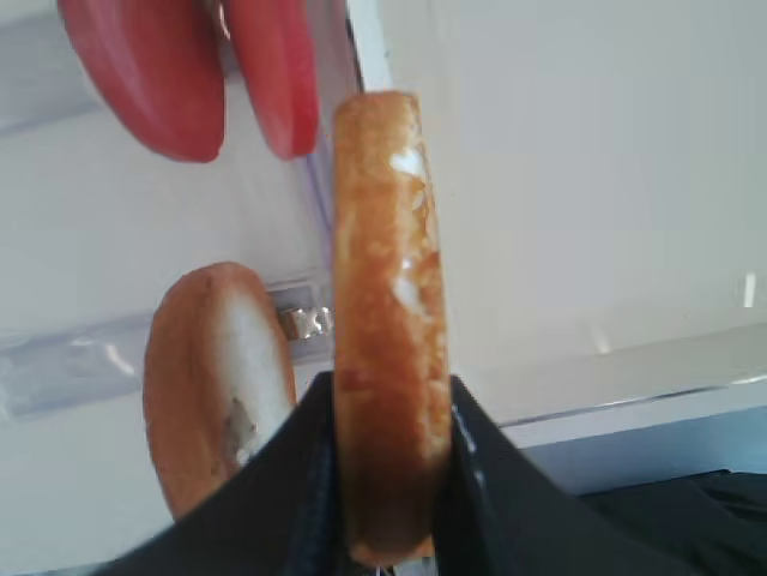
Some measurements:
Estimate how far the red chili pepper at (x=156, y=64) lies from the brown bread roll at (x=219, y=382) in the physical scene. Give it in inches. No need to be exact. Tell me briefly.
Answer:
About 3 inches apart.
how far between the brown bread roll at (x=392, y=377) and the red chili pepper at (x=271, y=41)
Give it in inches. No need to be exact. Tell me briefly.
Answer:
Roughly 3 inches.
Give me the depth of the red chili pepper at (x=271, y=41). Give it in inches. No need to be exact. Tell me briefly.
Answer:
Approximately 5 inches.
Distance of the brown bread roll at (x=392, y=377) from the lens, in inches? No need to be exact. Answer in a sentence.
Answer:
I'd estimate 3 inches.
